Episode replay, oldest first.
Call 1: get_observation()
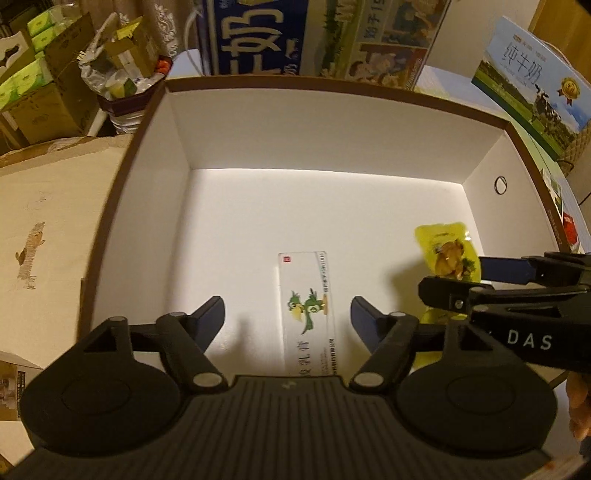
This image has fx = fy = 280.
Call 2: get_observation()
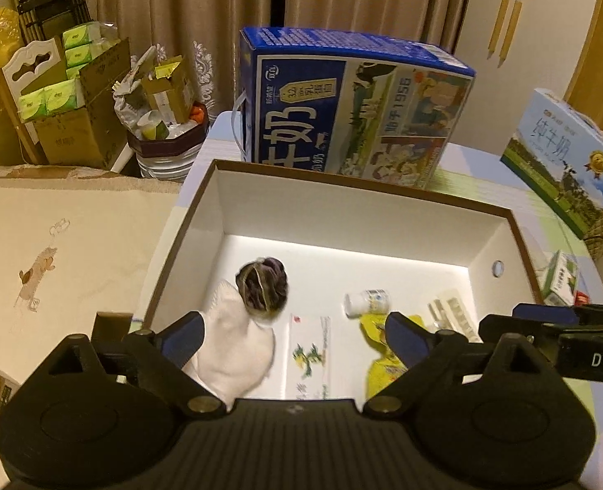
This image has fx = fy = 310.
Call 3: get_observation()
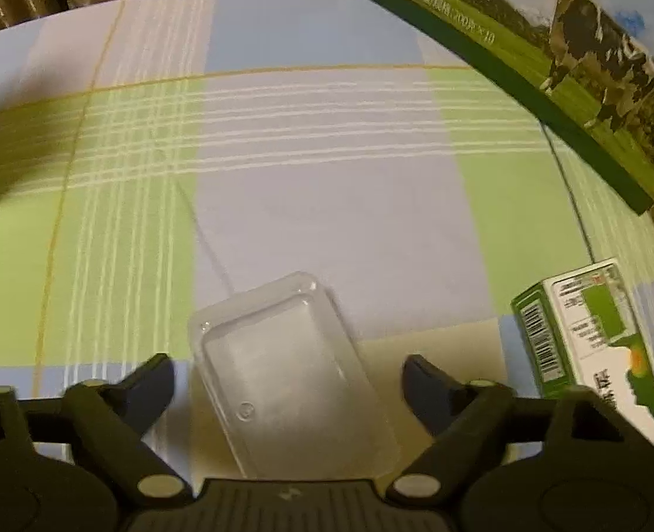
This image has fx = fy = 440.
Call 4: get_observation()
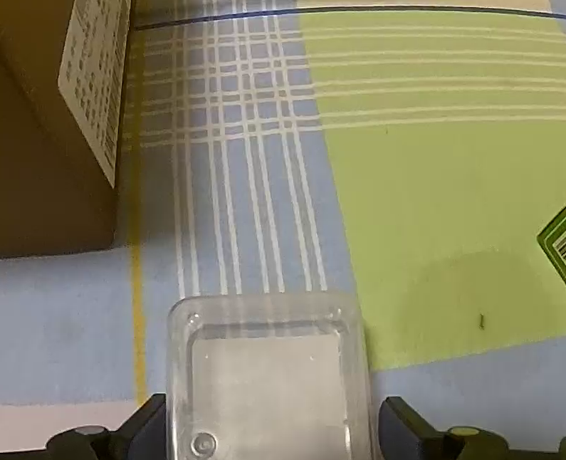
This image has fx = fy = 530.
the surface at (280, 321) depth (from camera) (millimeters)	154
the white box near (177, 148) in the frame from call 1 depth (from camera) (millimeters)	234
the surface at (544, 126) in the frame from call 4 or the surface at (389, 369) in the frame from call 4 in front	surface at (389, 369) in the frame from call 4
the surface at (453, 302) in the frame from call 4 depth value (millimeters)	180
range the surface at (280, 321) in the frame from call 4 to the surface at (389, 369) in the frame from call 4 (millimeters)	43
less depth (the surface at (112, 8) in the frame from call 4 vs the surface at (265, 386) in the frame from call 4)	surface at (265, 386) in the frame from call 4
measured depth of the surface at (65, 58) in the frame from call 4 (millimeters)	133
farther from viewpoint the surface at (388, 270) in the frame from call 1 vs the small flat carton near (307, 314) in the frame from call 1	surface at (388, 270) in the frame from call 1
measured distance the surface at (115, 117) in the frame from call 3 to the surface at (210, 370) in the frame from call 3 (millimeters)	160
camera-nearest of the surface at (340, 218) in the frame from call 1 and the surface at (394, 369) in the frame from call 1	surface at (394, 369) in the frame from call 1
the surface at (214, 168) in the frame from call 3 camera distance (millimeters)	218
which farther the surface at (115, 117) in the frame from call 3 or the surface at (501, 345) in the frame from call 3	surface at (115, 117) in the frame from call 3
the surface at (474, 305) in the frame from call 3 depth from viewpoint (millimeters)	204
